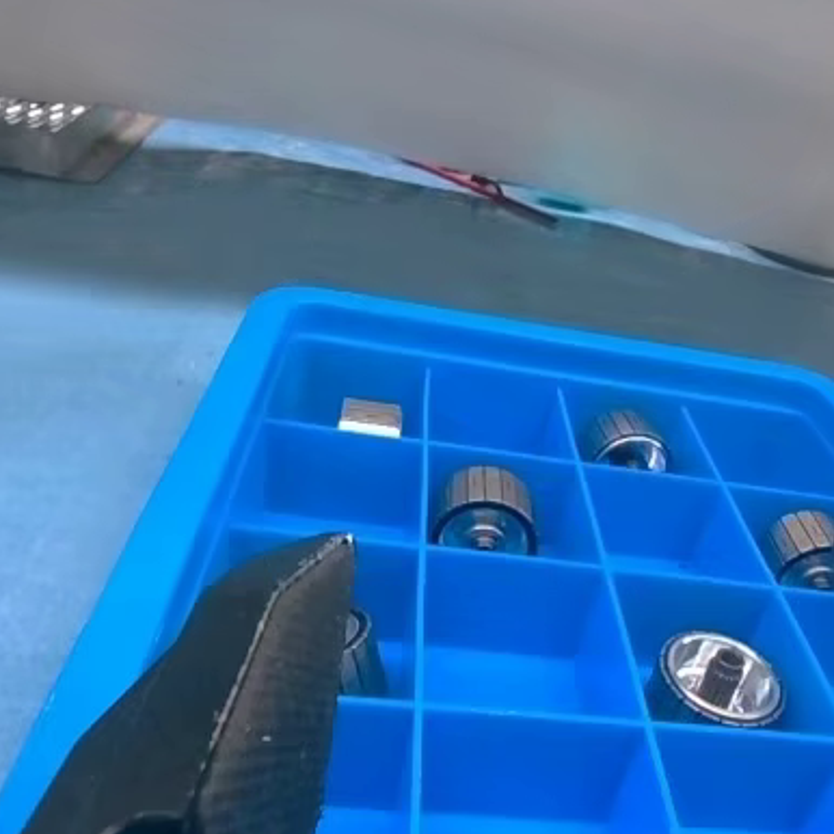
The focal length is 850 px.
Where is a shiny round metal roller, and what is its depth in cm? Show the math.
Position in the image: (485, 513)
Edges: (438, 502), (533, 514)
Span in the image = √((533 − 438)² + (514 − 502)²) = 96 px
Physical span ≈ 3.0 cm
Distance = focal length × physical span ÷ span in the image = 850 × 3.0 ÷ 96 = 26.6 cm
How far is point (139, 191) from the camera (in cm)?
55.3
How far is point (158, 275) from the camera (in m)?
0.440
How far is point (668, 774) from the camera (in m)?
0.202
